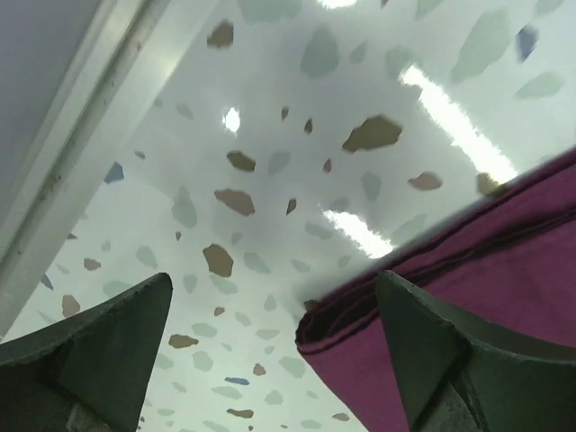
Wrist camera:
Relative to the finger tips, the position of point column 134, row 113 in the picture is higher.
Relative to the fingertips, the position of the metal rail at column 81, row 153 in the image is higher.
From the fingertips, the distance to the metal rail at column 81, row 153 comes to 12 centimeters.
